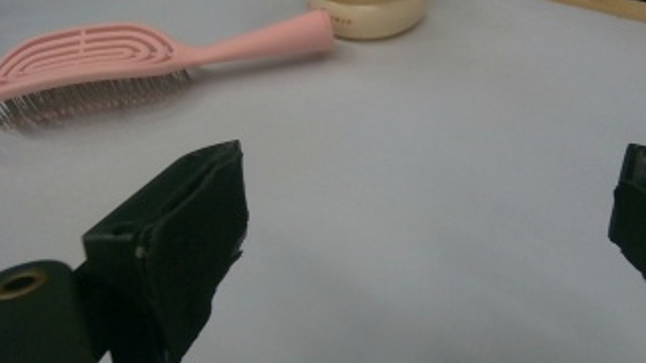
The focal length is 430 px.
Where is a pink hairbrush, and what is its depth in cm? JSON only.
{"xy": [92, 66], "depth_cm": 26.1}
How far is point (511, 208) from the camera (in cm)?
22.0
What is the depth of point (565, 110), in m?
0.278
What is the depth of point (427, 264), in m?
0.197
